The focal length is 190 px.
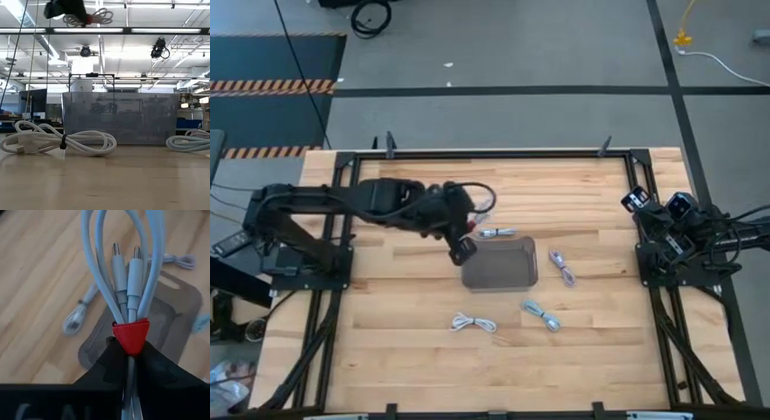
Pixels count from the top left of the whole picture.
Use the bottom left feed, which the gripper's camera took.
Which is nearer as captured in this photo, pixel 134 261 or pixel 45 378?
pixel 134 261

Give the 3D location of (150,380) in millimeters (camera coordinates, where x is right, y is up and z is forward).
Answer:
(17, -24, 70)

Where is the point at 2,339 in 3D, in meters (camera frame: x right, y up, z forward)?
(-0.187, -0.044, 0.351)

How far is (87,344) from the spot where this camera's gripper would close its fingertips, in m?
0.26

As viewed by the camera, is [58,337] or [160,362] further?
[58,337]

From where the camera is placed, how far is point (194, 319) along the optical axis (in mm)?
385

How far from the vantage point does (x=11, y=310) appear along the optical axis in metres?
0.37

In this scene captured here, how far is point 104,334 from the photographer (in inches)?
14.36

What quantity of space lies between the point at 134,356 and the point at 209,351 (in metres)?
0.35

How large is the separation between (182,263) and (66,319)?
278 mm

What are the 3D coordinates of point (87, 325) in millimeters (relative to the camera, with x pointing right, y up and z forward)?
(-33, -20, 368)

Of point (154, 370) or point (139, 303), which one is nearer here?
point (154, 370)

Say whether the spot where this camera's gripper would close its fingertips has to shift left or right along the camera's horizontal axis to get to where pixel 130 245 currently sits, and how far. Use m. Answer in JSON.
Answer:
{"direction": "right", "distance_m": 0.043}

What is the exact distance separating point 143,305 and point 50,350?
28.9 centimetres

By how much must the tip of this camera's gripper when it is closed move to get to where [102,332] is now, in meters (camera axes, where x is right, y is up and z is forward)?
(-0.020, -0.014, 0.256)

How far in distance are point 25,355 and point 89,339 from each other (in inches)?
4.62

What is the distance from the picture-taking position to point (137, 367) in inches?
3.47

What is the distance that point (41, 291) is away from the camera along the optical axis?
37.9cm

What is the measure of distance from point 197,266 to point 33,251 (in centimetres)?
36.0

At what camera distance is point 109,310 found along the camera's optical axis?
37.9 centimetres

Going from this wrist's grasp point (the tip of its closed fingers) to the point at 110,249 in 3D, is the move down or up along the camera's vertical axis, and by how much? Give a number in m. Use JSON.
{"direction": "up", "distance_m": 0.164}

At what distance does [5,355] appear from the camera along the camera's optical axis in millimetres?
344

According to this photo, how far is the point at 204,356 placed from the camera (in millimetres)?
367

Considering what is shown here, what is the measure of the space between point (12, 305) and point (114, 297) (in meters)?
0.33

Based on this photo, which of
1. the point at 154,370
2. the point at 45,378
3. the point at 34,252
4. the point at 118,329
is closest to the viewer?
the point at 154,370

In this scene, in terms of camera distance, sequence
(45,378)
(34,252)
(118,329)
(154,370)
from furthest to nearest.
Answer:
(34,252) > (45,378) > (118,329) > (154,370)

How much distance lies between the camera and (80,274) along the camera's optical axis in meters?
0.40
